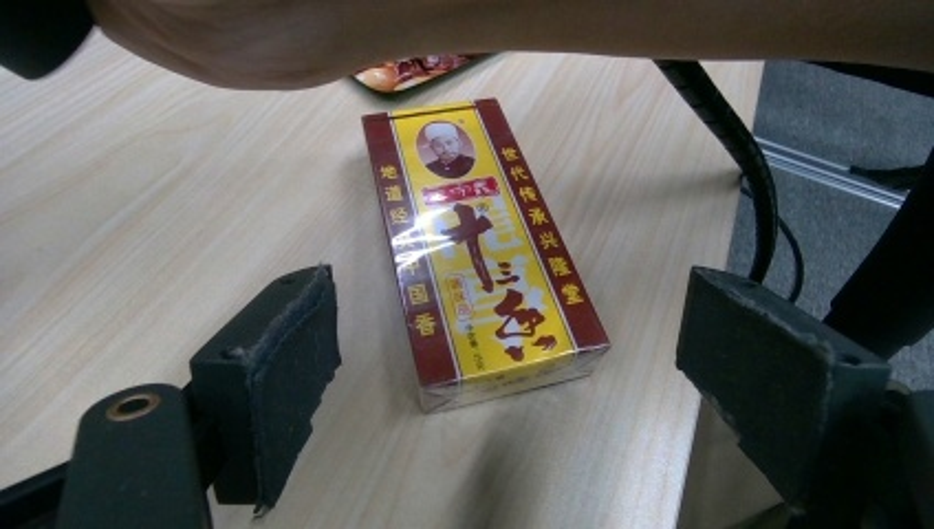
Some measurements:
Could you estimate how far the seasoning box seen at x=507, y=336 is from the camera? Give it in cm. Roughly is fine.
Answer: 14 cm
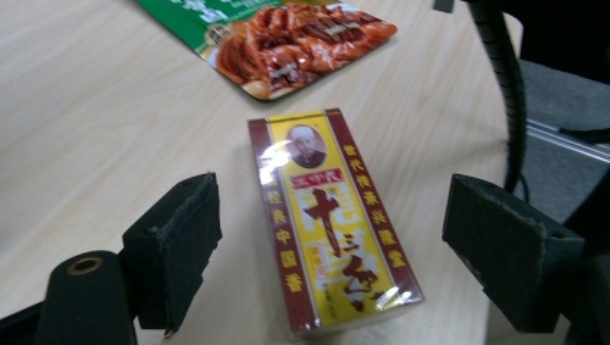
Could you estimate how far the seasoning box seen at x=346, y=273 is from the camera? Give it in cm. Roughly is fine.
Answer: 14 cm
